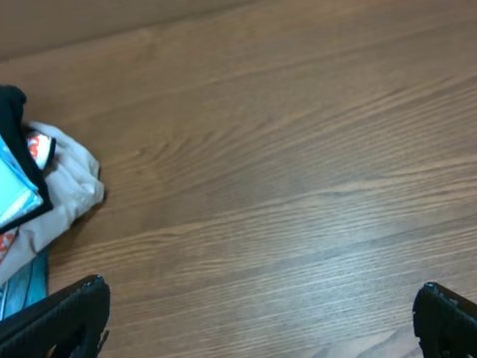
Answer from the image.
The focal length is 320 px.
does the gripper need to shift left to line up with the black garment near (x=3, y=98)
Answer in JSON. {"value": true}
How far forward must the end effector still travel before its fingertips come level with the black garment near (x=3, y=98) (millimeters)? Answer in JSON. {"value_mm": 292}
